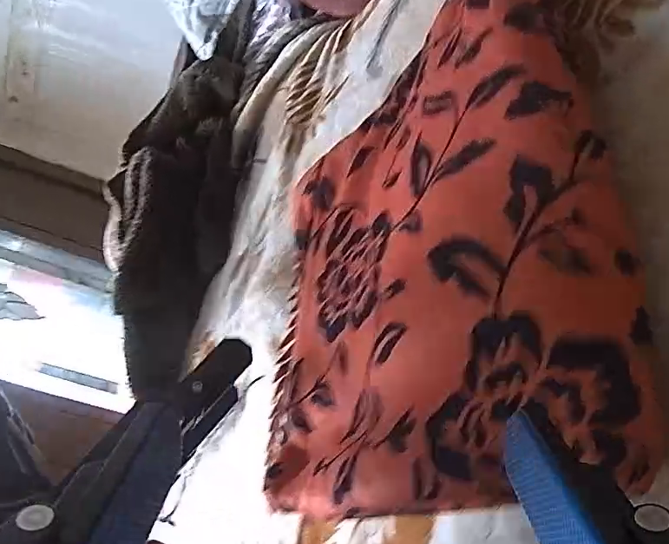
deeper object, the spot at column 95, row 133 vs the spot at column 554, row 506 = the spot at column 95, row 133
deeper object, the spot at column 269, row 483 vs the spot at column 104, row 356 = the spot at column 104, row 356
deeper object, the spot at column 318, row 123 vs the spot at column 491, row 306 = the spot at column 318, row 123
measured depth of the spot at column 244, row 188 = 73.0 centimeters
line length the spot at column 244, row 188 to the spot at column 95, row 133 = 82.4 centimeters
distance the spot at column 104, row 356 to the spot at column 491, row 306 = 119.2 centimeters
